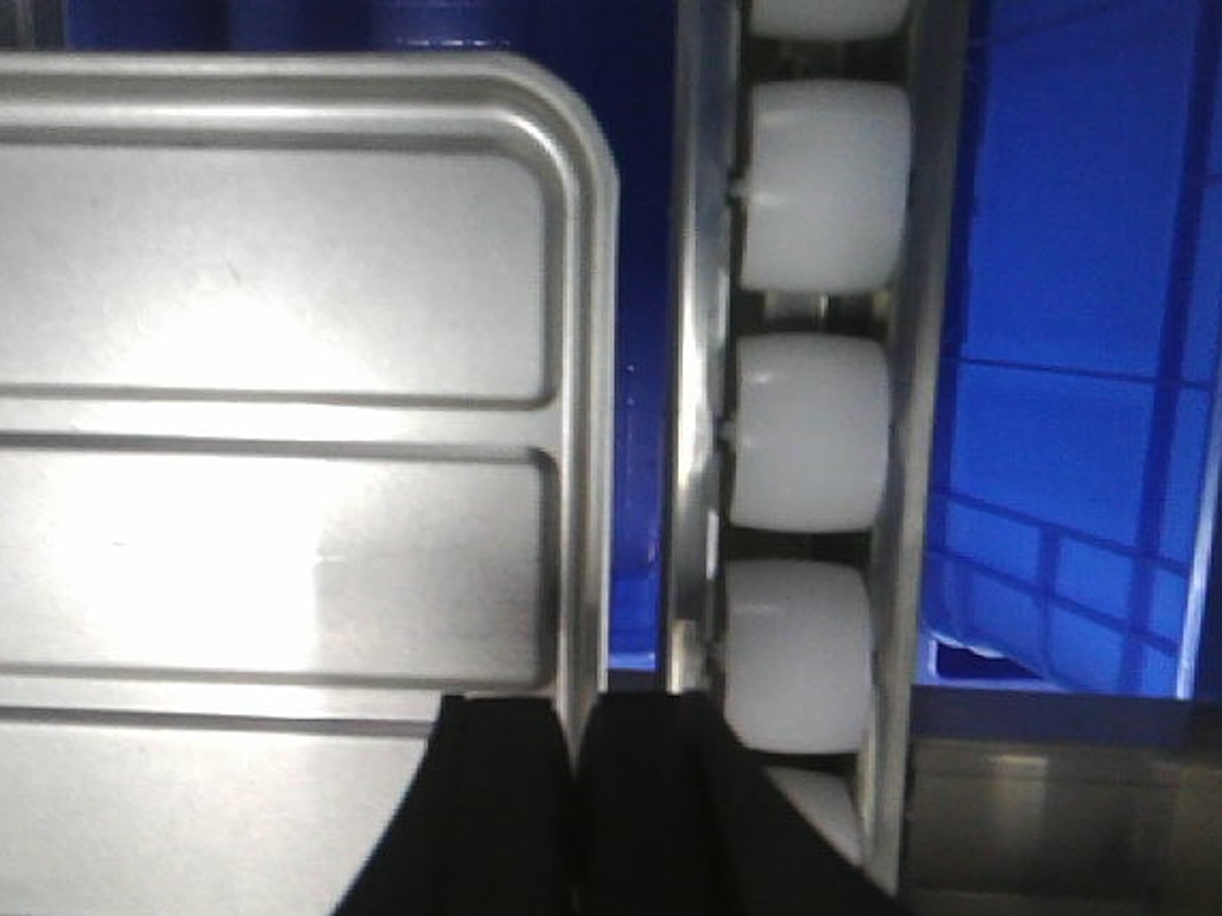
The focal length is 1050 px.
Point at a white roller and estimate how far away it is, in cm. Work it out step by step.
Position in the image: (810, 429)
Opposite edges: (807, 532), (814, 335)
Size in the image = √((814 − 807)² + (532 − 335)²) = 197 px
Physical size ≈ 3.1 cm
Depth = focal length × physical size ÷ size in the image = 1050 × 3.1 ÷ 197 = 16.5 cm
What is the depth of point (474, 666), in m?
0.167
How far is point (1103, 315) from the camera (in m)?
0.431
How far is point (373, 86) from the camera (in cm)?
14.8
